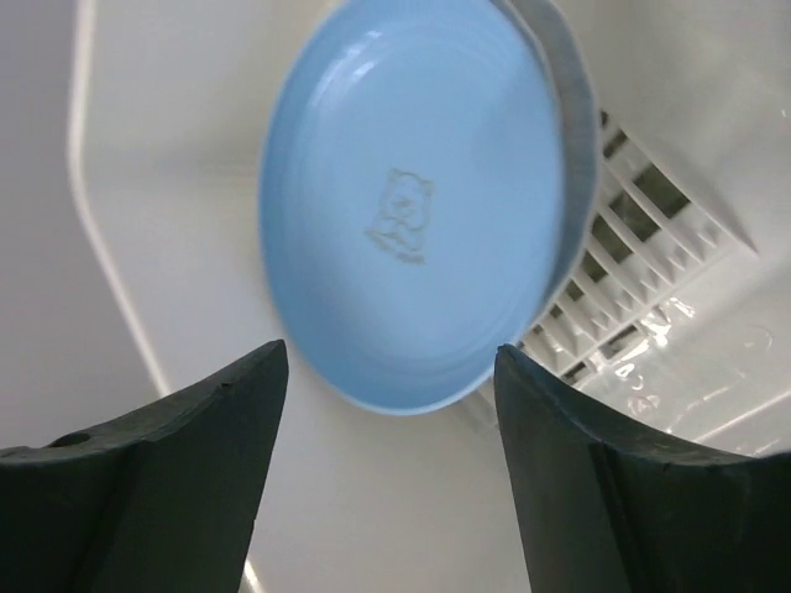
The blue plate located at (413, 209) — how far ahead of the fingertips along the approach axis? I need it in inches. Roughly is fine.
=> 4 inches.
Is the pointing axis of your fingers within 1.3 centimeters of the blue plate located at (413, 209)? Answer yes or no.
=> No.
